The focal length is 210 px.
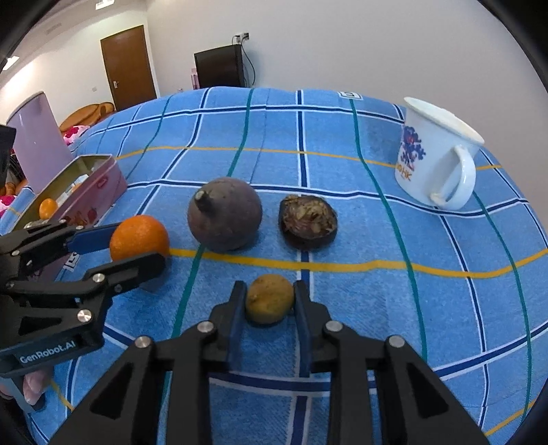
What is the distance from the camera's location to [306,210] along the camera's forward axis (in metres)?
0.138

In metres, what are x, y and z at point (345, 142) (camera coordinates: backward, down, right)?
(-0.244, -0.120, 0.101)

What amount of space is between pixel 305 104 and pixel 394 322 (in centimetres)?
27.8

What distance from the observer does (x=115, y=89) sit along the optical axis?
2385 millimetres

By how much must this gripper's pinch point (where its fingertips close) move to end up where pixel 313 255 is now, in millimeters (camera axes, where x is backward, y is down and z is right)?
(-15, -22, 31)

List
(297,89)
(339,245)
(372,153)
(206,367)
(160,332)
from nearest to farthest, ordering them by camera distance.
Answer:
1. (206,367)
2. (160,332)
3. (339,245)
4. (372,153)
5. (297,89)

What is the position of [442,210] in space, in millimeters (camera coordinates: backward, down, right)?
(-171, -26, 193)

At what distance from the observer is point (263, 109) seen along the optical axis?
0.260 metres

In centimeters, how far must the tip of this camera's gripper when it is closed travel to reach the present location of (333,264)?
4.7

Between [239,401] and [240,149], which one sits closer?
[239,401]

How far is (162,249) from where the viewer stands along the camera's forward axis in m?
0.128

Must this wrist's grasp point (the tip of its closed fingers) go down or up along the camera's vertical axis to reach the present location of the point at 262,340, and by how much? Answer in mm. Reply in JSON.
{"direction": "down", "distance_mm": 24}

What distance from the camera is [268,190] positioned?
191 mm

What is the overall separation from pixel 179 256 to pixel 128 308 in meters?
0.056

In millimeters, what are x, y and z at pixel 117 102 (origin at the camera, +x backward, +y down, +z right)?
(-2588, -2491, -2839)

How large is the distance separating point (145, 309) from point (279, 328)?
9.1cm

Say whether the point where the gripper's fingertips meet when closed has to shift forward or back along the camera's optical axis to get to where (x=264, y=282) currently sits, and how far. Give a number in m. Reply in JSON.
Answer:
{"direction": "back", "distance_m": 0.022}

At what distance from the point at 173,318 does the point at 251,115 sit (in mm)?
269

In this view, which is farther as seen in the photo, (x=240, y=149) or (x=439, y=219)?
(x=240, y=149)

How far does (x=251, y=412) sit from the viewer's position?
8.1 cm

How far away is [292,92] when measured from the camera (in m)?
0.257

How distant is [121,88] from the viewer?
2.462 m

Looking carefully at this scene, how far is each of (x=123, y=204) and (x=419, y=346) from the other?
0.290m

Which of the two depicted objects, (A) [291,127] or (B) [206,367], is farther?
(A) [291,127]

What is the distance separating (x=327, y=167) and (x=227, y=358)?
0.208m

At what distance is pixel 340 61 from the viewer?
850mm

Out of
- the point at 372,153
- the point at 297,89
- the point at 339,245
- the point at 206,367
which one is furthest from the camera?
the point at 297,89
